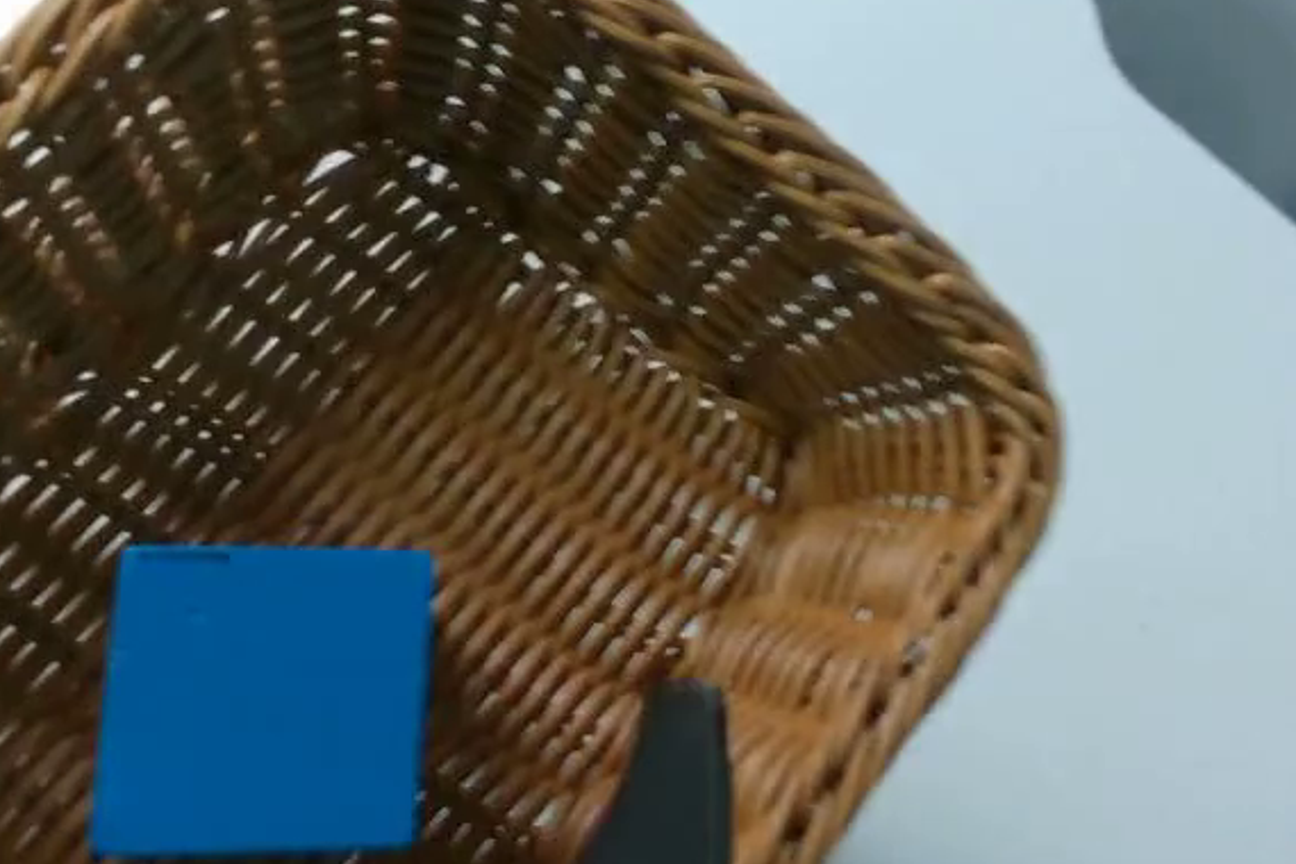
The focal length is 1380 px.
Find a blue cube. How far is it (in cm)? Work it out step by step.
Pixel: (217, 744)
Opposite edges: (258, 852), (265, 550)
Apparent span = √((265 − 258)² + (852 − 550)²) = 302 px
True span ≈ 5.2 cm
Depth = focal length × true span ÷ apparent span = 1380 × 5.2 ÷ 302 = 23.8 cm
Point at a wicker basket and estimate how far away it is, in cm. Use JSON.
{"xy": [353, 219], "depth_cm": 37.3}
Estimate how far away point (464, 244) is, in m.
0.379
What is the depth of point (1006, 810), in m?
0.432
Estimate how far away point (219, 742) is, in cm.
24.3
